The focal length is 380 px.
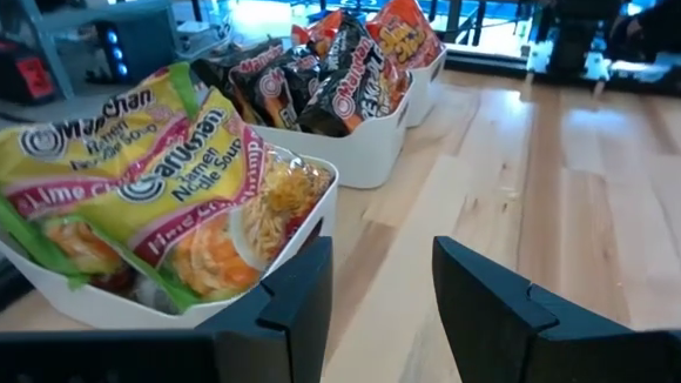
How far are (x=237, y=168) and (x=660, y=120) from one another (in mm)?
591

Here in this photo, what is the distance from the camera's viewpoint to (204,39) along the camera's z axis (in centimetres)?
350.3

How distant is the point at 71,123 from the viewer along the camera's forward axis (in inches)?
8.78

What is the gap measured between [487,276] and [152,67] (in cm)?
345.9

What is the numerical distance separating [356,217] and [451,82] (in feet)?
1.322

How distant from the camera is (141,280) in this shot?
23.1cm

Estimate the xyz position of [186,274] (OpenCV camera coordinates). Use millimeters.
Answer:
(-81, 43, 200)

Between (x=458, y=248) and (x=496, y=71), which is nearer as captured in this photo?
(x=458, y=248)

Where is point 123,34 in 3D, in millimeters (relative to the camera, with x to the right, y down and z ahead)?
(-1576, -1141, 2760)

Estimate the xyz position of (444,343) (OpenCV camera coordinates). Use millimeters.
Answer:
(68, 99, 247)

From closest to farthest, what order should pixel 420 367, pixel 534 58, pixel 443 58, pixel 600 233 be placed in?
pixel 420 367 < pixel 600 233 < pixel 443 58 < pixel 534 58

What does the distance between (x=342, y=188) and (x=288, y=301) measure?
32.5cm

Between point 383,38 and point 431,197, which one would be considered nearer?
point 431,197

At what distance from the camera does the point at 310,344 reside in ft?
0.239

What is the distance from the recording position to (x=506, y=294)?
0.069 m

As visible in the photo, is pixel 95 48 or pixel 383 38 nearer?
pixel 383 38

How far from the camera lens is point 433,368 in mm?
233

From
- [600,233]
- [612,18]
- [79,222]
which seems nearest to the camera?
[79,222]

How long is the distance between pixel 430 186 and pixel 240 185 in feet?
0.744

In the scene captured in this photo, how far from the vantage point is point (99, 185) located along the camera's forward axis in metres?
0.227

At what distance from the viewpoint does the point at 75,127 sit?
225mm

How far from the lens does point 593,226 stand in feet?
1.112

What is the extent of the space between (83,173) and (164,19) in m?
3.358
